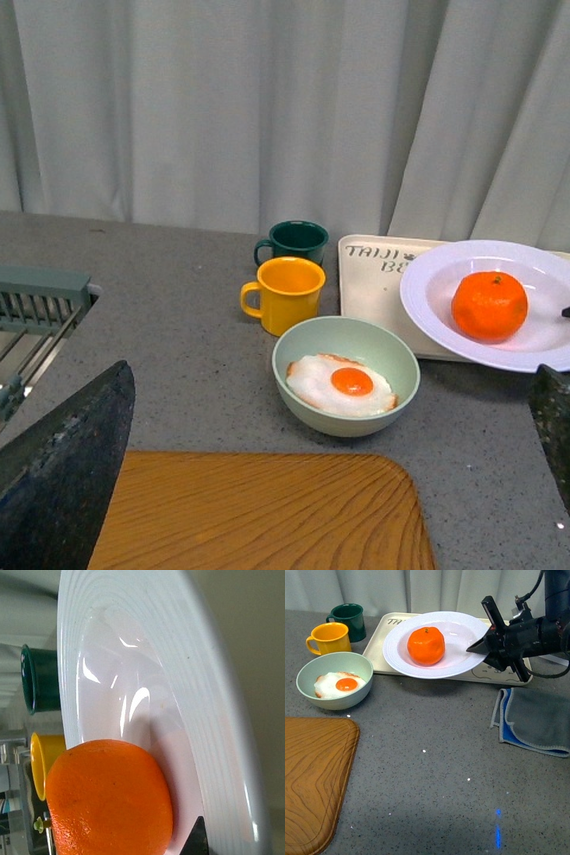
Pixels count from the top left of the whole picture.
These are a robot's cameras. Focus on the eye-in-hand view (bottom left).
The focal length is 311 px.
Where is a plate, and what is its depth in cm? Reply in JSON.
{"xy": [202, 734], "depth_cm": 6.9}
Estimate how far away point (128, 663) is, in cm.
16.5
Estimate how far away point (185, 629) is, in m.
0.065
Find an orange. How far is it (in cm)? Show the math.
Position in the image: (108, 811)
Opposite edges: (51, 822), (170, 800)
Span in pixels = √((170 − 51)² + (822 − 800)²) = 121 px
Actual span ≈ 5.4 cm
Depth = focal length × actual span / span in pixels = 311 × 5.4 / 121 = 13.9 cm
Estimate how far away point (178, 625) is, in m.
0.067
